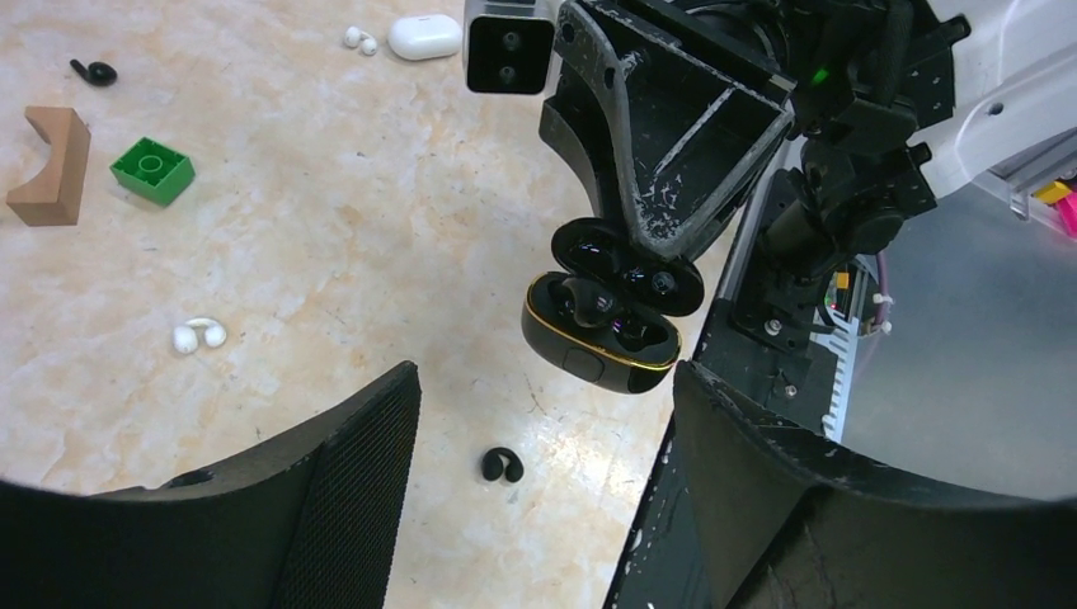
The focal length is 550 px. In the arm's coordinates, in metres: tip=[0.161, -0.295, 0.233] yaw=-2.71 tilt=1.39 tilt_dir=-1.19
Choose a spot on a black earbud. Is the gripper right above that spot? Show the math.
Black earbud: at (495, 468)
Going straight down, the gripper lands at: (461, 506)
Error right in the picture ≈ 0.019 m
Error up in the picture ≈ 0.022 m
Picture right, in the arm's axes = (cos(yaw), sin(yaw)) = (cos(-2.71), sin(-2.71)) = (-0.908, -0.418)
Picture up, in the arm's axes = (-sin(yaw), cos(yaw)) = (0.418, -0.908)
Move = error right × picture right + error up × picture up = 0.019 × (-0.908, -0.418) + 0.022 × (0.418, -0.908) = (-0.008, -0.028) m
Goal = tip + move = (0.161, -0.295) + (-0.008, -0.028) = (0.153, -0.323) m
Length of the move = √((-0.008)² + (-0.028)²) = 0.029 m
Lined up (within 0.02 m)? 0.029 ≥ 0.02, so no
